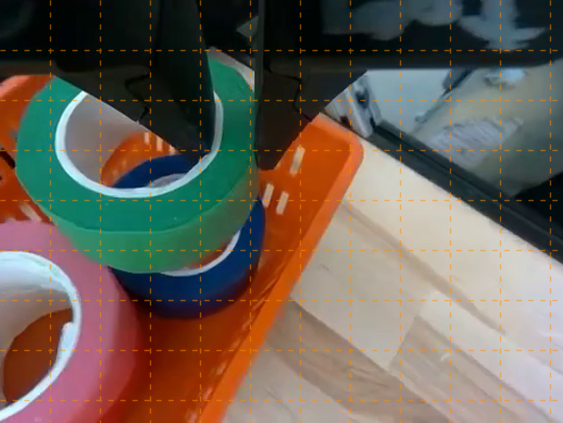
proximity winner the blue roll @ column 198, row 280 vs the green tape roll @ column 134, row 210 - The green tape roll.
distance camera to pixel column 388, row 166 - 19.8cm.
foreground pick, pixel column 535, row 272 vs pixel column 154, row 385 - Pixel column 154, row 385.
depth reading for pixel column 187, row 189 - 8.6cm.
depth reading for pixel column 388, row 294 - 16.3cm.
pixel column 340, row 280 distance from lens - 16.4cm.
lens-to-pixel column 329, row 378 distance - 14.3cm.
